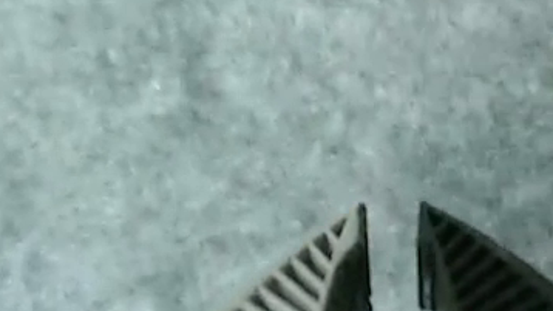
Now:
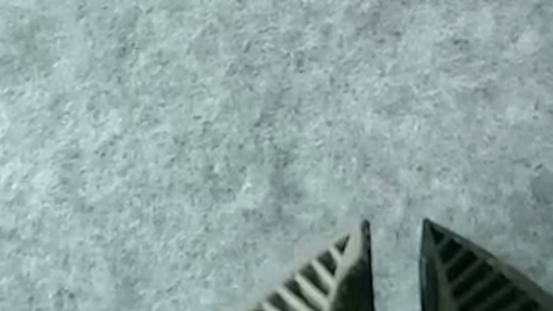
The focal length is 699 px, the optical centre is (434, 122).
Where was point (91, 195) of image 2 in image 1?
out of view
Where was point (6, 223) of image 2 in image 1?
out of view
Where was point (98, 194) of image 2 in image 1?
out of view
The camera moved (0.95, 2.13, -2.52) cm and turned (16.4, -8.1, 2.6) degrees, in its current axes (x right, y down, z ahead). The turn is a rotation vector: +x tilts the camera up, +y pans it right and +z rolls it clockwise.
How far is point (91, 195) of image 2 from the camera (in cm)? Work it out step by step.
Same point in image 1: out of view, so can't triangulate
Depth: about 19.2 cm
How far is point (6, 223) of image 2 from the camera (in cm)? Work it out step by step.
Same point in image 1: out of view, so can't triangulate
Depth: about 19.6 cm
